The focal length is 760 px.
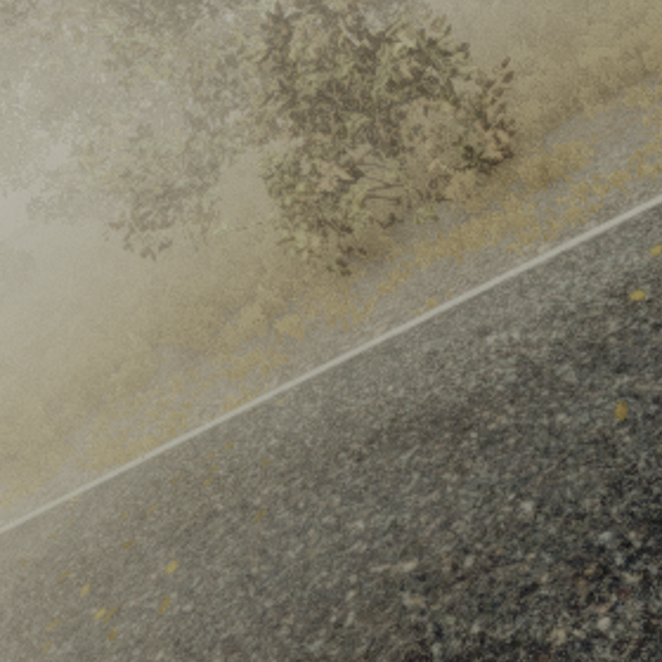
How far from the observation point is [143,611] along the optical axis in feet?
22.4

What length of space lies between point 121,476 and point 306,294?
127 inches

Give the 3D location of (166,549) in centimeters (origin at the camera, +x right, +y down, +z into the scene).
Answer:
(-146, 194, 736)

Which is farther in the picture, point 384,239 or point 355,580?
point 384,239

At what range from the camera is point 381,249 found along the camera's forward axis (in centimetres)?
1025

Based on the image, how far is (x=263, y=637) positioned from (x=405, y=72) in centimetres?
584

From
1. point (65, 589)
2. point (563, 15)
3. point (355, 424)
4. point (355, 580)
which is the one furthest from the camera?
point (563, 15)

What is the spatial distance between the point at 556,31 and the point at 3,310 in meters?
16.3

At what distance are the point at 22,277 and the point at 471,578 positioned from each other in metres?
21.9

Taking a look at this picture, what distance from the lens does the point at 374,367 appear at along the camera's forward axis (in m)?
7.65

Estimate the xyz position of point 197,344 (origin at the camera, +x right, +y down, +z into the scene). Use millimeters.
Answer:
(-1900, 123, 11357)

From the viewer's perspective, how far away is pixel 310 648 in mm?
5238

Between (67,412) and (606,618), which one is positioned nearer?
(606,618)

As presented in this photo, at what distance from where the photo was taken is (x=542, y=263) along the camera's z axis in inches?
284

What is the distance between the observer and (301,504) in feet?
21.5

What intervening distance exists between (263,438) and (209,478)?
650 mm

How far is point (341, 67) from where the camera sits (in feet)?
27.1

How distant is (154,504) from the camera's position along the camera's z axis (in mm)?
8251

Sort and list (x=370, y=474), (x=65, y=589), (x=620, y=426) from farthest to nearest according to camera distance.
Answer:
(x=65, y=589)
(x=370, y=474)
(x=620, y=426)

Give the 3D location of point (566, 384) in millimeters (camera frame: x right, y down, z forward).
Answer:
(1769, 375, 5582)

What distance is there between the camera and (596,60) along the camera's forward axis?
32.7 ft

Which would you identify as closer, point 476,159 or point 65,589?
point 65,589

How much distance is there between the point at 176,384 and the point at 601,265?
21.0 feet
